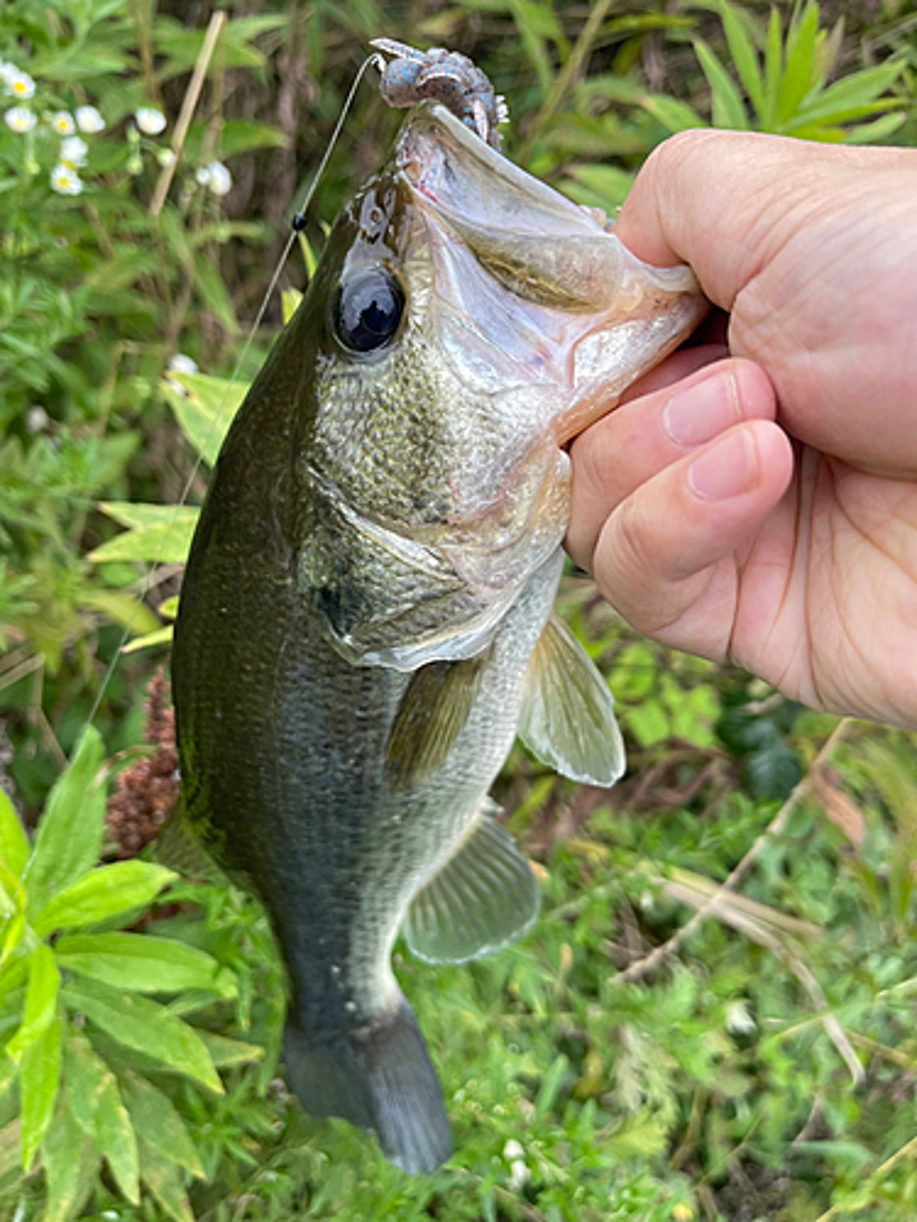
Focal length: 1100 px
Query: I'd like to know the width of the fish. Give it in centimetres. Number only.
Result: 7.5
